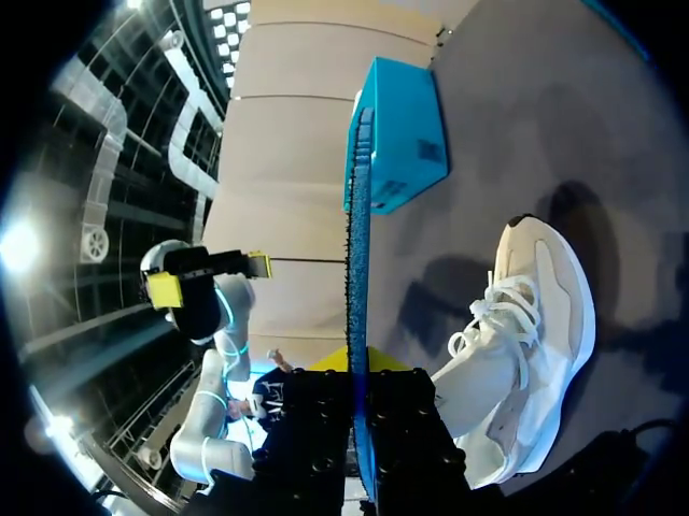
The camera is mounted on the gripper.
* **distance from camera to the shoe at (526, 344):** 125 mm
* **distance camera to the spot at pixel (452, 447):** 48 mm
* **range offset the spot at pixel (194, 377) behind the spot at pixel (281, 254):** 3153 mm
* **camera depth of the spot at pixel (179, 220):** 4377 mm
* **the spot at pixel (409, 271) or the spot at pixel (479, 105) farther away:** The spot at pixel (409, 271)
